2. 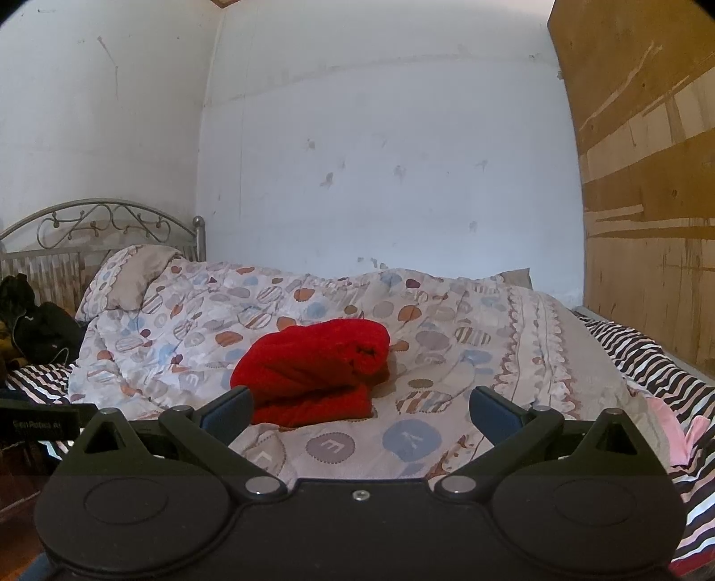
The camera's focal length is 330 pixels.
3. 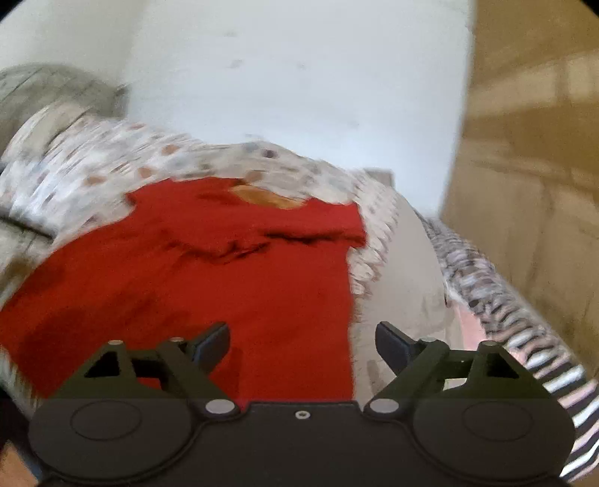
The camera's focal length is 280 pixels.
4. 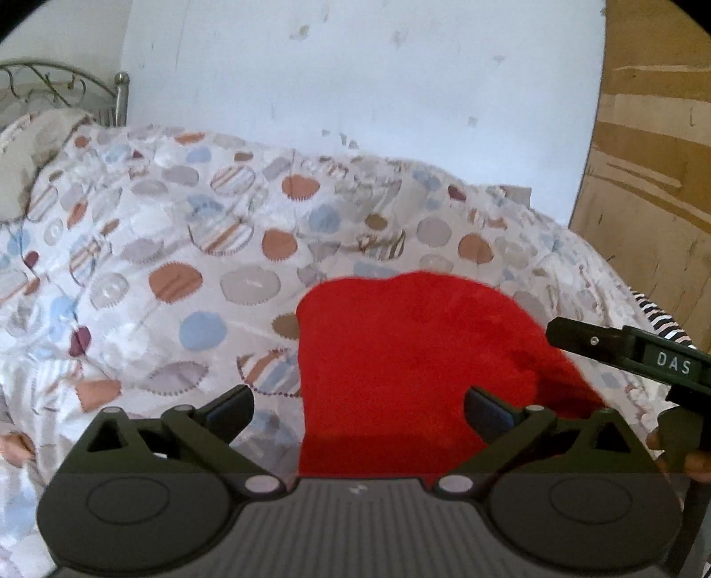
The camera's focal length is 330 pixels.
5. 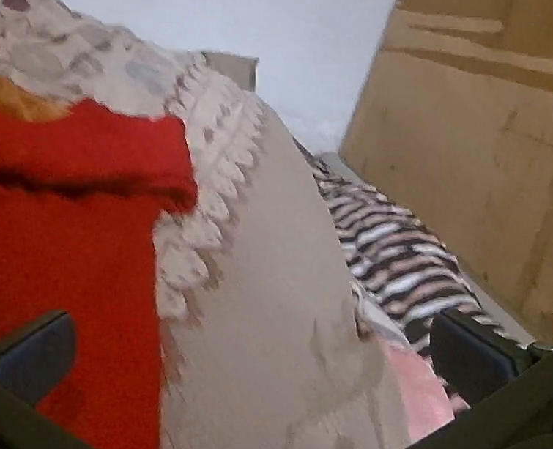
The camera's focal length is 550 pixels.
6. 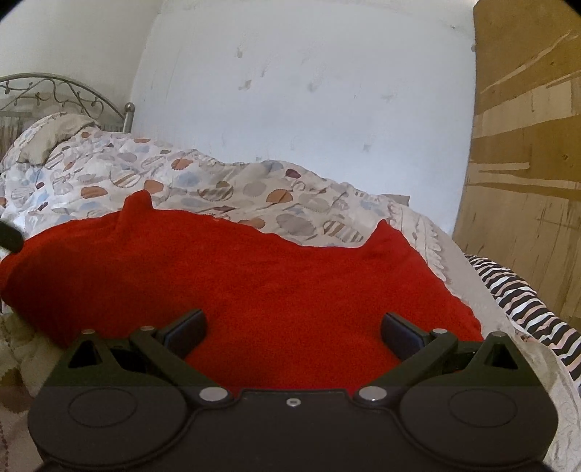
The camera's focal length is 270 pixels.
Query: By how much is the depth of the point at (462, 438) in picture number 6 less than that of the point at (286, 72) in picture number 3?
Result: 1.35 m
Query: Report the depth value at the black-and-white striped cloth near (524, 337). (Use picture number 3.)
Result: about 0.29 m
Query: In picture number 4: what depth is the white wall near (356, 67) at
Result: about 1.09 m
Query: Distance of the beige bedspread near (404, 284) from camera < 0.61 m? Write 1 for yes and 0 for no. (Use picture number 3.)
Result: 1
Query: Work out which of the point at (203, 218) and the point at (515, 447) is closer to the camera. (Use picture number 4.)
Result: the point at (515, 447)
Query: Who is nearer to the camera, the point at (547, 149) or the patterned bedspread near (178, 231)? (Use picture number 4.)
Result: the patterned bedspread near (178, 231)
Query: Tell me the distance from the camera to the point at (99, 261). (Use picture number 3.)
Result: about 0.26 m
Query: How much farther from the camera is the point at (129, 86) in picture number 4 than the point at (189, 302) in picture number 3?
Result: 0.85 m
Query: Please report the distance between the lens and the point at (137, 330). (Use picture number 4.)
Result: about 0.28 m
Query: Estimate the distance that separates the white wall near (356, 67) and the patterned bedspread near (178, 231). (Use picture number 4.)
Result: about 1.17 m
